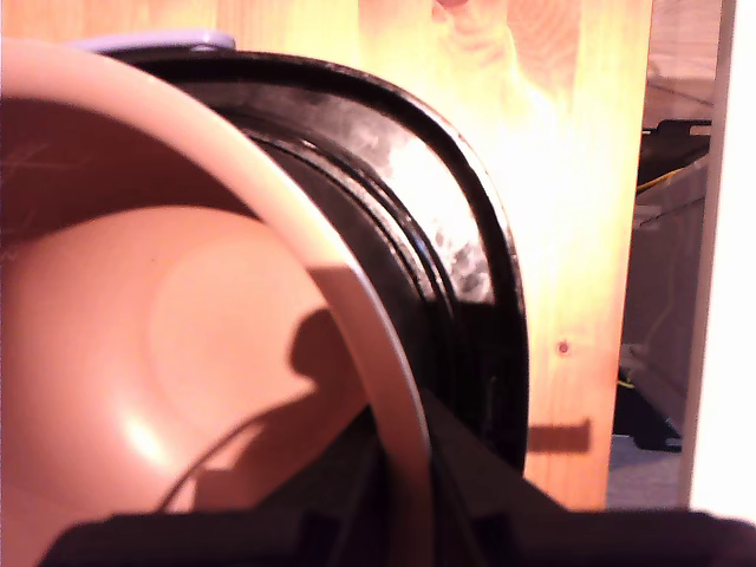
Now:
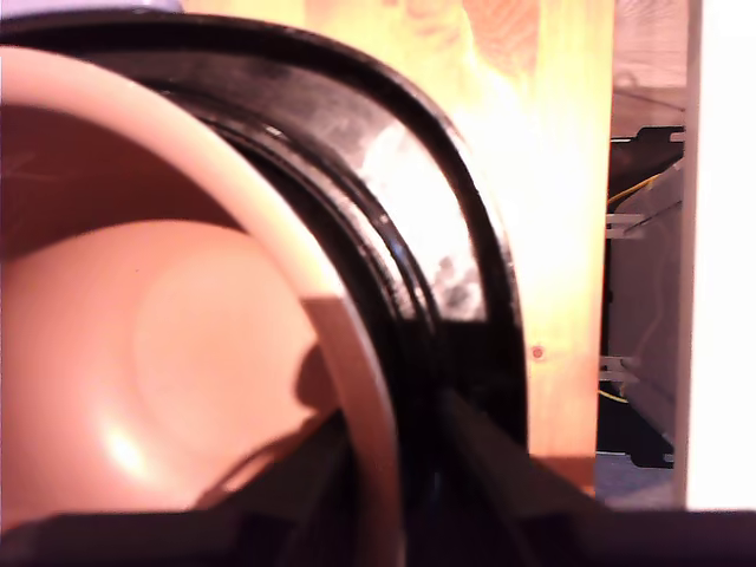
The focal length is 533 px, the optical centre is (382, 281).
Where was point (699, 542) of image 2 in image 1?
on the gripper
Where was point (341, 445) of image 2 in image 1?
on the gripper
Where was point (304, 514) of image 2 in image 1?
on the gripper
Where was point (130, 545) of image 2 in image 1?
on the gripper
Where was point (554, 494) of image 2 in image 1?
on the gripper
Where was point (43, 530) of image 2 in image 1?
on the gripper
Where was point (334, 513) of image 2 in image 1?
on the gripper
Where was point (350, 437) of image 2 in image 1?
on the gripper
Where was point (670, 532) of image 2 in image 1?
on the gripper
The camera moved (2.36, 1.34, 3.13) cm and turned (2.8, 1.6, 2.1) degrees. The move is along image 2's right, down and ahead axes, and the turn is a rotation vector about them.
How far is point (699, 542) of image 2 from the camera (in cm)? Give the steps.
Same point in image 1: it moves with the camera, so can't triangulate
Estimated depth ≈ 5.2 cm
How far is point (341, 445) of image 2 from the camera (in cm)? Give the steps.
Same point in image 1: it moves with the camera, so can't triangulate
Estimated depth ≈ 10.1 cm
